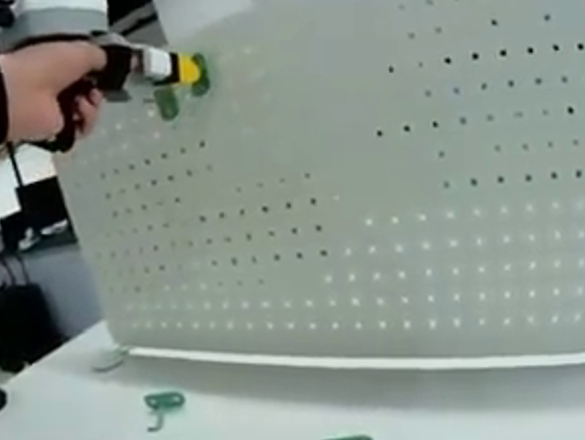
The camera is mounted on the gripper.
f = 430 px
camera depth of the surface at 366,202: 39.0 centimetres.
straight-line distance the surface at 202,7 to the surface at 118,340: 262.0 centimetres.
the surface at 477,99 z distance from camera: 33.0 centimetres.
